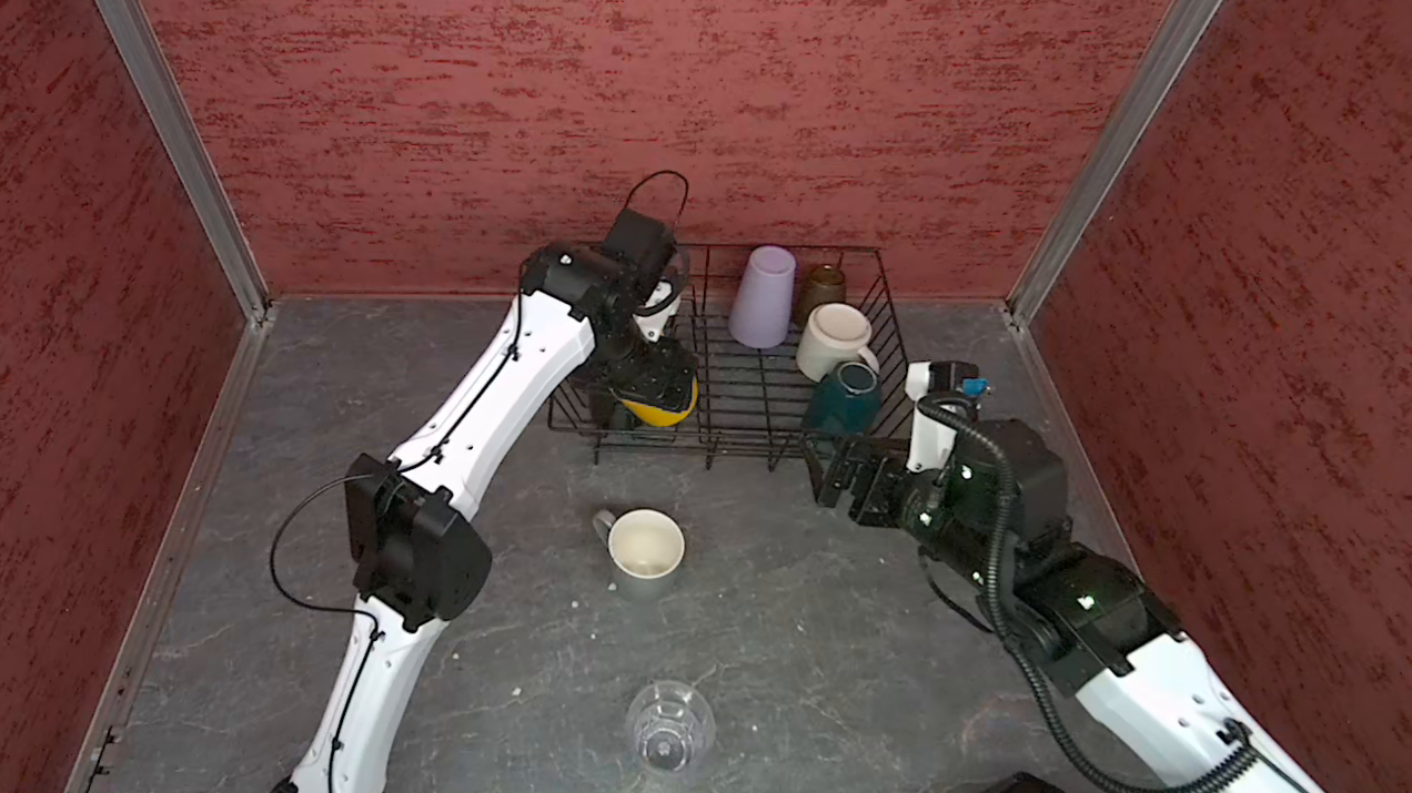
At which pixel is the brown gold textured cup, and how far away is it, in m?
(826, 283), 1.129 m
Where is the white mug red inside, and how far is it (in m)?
(836, 334), 1.066 m
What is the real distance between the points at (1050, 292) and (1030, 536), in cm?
83.4
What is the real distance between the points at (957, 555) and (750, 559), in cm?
39.9
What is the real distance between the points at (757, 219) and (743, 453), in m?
0.339
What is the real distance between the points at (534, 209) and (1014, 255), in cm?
72.1
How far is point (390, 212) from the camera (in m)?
1.151
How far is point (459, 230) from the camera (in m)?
1.169
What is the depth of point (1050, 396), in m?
1.206
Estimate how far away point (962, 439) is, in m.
0.560
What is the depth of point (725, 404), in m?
1.099
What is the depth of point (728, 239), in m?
1.178
